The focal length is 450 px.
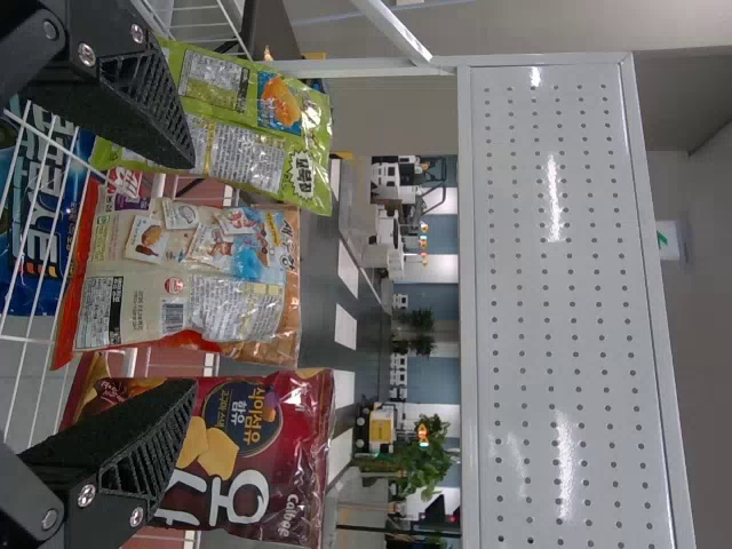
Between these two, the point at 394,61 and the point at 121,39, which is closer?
the point at 121,39

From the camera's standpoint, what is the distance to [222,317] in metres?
0.398

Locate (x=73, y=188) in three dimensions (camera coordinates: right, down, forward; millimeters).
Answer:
(-288, -81, 433)

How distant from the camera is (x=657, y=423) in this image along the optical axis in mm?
393

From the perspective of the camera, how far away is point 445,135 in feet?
7.467

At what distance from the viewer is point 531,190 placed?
0.461 meters

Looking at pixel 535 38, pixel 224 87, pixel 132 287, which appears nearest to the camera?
pixel 132 287

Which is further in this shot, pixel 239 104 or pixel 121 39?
pixel 239 104

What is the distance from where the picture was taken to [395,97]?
206.5 cm

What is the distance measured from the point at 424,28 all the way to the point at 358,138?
684 millimetres

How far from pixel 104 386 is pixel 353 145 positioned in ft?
7.195

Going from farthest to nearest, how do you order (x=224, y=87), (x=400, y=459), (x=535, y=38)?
(x=400, y=459) → (x=535, y=38) → (x=224, y=87)

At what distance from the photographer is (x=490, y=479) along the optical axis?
39.6cm

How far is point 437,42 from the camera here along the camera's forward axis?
6.017 feet

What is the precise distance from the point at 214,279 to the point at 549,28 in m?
1.907

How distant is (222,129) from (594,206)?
1.244ft

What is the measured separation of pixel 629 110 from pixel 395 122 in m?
1.853

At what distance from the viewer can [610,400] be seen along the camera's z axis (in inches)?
15.83

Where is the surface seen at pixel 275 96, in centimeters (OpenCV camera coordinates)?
(-10.3, -18.9, 48.2)

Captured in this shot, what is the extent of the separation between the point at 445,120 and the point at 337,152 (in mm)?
648

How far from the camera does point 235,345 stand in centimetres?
42.0

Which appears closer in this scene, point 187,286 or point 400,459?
point 187,286

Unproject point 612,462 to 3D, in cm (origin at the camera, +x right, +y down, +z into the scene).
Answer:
(21.0, 16.7, 39.0)
